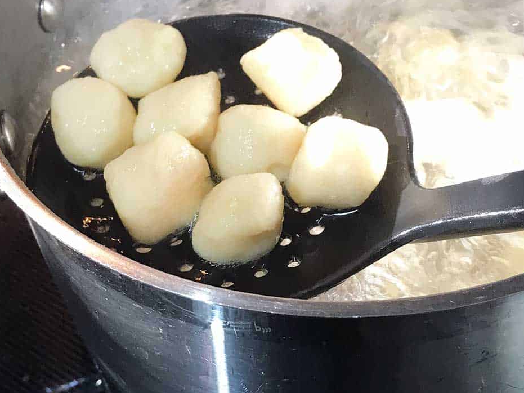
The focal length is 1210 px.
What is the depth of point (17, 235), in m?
0.36
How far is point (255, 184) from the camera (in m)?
0.29
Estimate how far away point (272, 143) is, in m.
0.31
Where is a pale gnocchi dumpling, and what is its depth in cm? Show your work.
Position in the image: (158, 186)
Endpoints: (126, 228), (189, 144)
Span in the image = sqrt((189 - 126)**2 + (228 - 144)**2) = 105 px
Physical span ~ 2.6 cm
Depth = focal length * physical span / span in the image = 1210 * 2.6 / 105 = 30.0 cm
